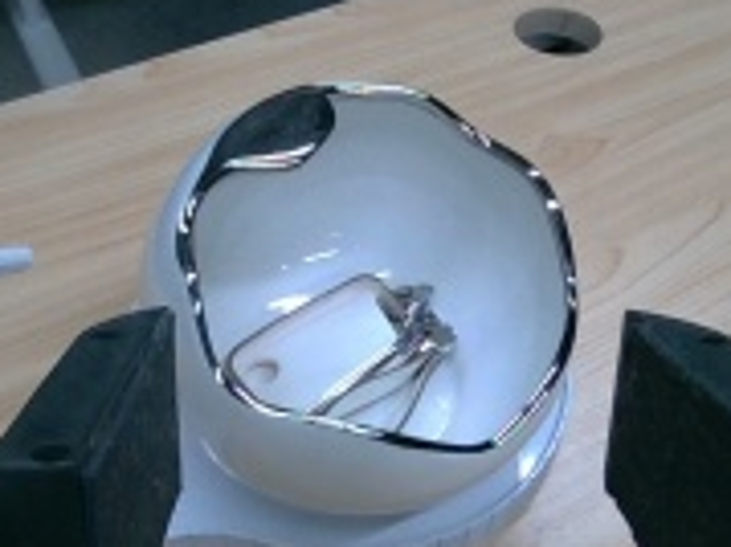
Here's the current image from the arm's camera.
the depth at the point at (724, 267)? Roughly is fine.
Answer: About 39 centimetres
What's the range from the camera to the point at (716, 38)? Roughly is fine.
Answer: About 52 centimetres
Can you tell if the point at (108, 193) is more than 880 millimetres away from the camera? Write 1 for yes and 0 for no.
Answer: 0
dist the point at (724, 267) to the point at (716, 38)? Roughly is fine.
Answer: About 18 centimetres
